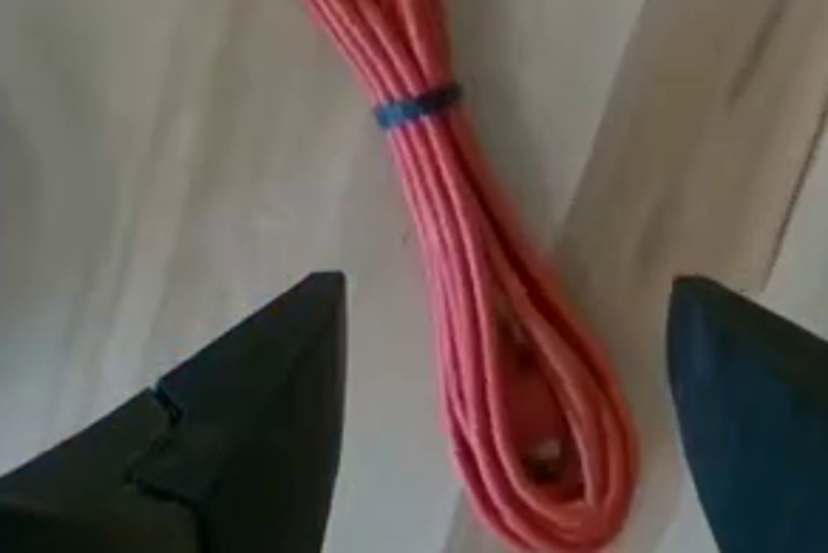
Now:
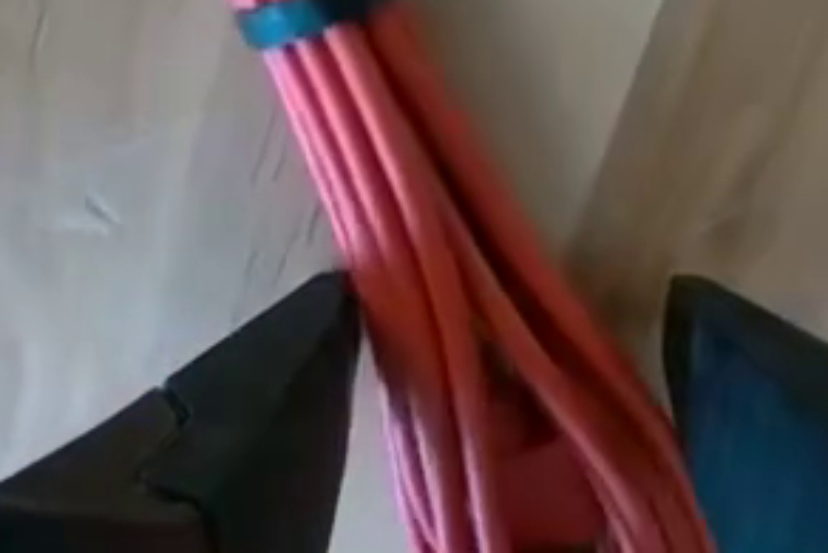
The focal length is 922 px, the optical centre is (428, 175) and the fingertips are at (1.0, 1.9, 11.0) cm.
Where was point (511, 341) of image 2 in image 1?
[517, 302]
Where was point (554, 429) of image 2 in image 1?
[538, 361]
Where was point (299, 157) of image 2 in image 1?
[401, 191]
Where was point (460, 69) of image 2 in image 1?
[484, 153]
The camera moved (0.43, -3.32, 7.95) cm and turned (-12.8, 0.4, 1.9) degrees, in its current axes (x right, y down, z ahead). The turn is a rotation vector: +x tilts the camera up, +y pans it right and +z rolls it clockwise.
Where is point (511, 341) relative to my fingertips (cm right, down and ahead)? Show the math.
Match in image 1: (517, 302)
Lens distortion: small
With the camera's turn undone = (517, 302) rotated by (12.8, -0.4, -1.9) degrees = (511, 92)
Parallax in y = 92 - 341 = -249 px
Pixels from centre = 92 - 175 = -83 px
Depth = (focal length · move down - pixels from centre · move ahead) / parallax = (922 · (-3.32) - (-83) · 7.95) / (-249) = (-3061.04 - (-659.85)) / (-249) = -2401.19 / (-249) = 9.6 cm
Right of the camera = (x - centre x) · depth / focal length = (511 - 428) · 9.6 / 922 = 0.9 cm
Down from the camera = (y - centre y) · depth / focal length = (341 - 175) · 9.6 / 922 = 1.7 cm
From the fingertips = (right, down, depth) - fingertips = (0.9, 1.7, 9.6) - (1.0, 1.9, 11.0) = (-0.1, -0.2, -1.4) cm
Between the fingers? yes
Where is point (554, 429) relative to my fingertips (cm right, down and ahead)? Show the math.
Match in image 1: (538, 361)
Lens distortion: small
With the camera's turn undone = (538, 361) rotated by (12.8, -0.4, -1.9) degrees = (532, 149)
Parallax in y = 149 - 429 = -280 px
Pixels from centre = 149 - 175 = -26 px
Depth = (focal length · move down - pixels from centre · move ahead) / parallax = (922 · (-3.32) - (-26) · 7.95) / (-280) = (-3061.04 - (-206.7)) / (-280) = -2854.34 / (-280) = 10.2 cm
Right of the camera = (x - centre x) · depth / focal length = (554 - 428) · 10.2 / 922 = 1.4 cm
Down from the camera = (y - centre y) · depth / focal length = (429 - 175) · 10.2 / 922 = 2.8 cm
From the fingertips = (right, down, depth) - fingertips = (1.4, 2.8, 10.2) - (1.0, 1.9, 11.0) = (0.4, 0.9, -0.8) cm
Between the fingers? yes
